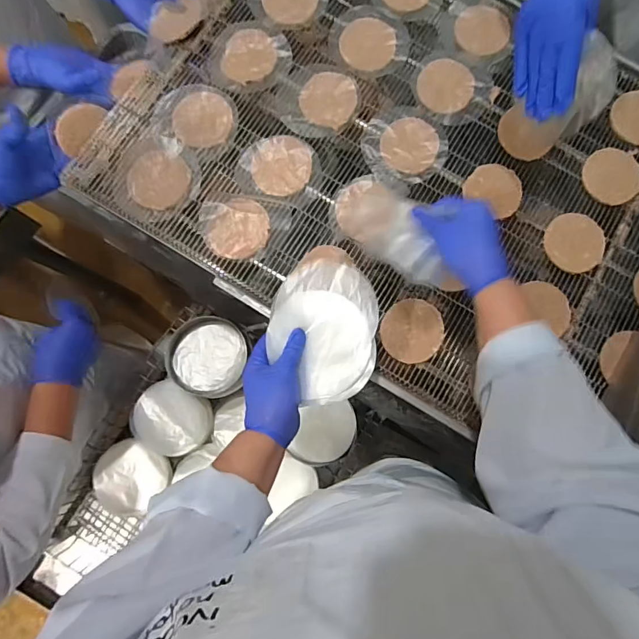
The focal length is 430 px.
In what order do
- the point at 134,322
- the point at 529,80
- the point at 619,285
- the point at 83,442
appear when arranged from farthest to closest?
1. the point at 134,322
2. the point at 83,442
3. the point at 619,285
4. the point at 529,80

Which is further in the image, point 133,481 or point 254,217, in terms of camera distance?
point 133,481

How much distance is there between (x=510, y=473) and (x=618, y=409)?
264 millimetres

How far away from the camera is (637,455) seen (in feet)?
1.08

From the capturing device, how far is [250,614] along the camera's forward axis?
20.1 cm

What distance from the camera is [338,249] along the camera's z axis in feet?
1.93

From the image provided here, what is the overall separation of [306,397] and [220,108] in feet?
1.44

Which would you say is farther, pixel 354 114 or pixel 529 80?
pixel 354 114

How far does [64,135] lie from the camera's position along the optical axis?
64.3cm

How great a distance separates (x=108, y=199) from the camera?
2.047 ft

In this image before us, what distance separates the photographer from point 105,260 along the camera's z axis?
185.1 cm

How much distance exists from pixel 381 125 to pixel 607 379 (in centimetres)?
47.5

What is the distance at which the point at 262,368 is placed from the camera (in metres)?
0.49

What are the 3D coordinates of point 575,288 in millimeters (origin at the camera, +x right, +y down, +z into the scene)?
(362, -44, 574)

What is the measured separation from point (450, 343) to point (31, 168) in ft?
2.17

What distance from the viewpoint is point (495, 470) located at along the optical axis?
39.6 centimetres

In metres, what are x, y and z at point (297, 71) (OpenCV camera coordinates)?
(-0.031, -0.374, 0.642)

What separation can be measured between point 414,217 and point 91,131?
0.49 meters

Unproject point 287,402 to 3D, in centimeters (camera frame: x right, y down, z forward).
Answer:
(-3.3, 9.0, 47.2)

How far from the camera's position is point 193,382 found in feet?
2.69

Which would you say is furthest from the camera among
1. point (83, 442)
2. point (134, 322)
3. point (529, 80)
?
point (134, 322)

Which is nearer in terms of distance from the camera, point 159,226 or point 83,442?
point 159,226

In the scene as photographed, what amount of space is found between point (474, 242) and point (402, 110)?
29.6 cm
